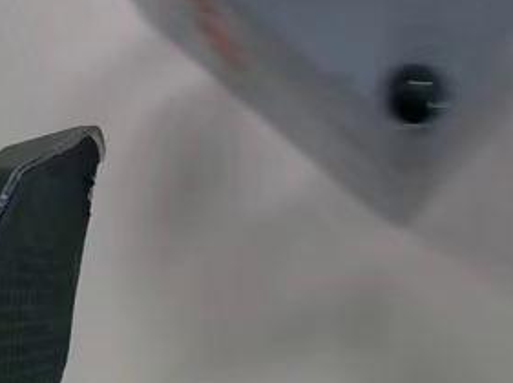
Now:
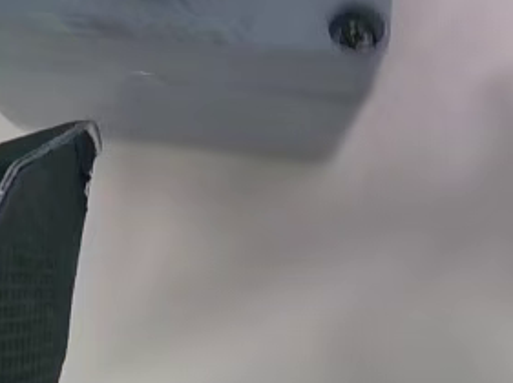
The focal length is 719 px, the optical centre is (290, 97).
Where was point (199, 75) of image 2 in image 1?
moved
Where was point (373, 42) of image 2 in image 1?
moved
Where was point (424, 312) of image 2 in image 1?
out of view
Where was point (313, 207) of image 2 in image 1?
out of view
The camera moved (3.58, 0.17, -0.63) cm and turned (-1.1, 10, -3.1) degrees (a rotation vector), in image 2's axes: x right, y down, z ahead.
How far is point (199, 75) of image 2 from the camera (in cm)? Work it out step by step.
In image 1: it moved, so can't triangulate
Depth by eye ≈ 10.8 cm
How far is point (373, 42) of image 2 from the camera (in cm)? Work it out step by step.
In image 1: it moved, so can't triangulate
Depth by eye ≈ 9.8 cm
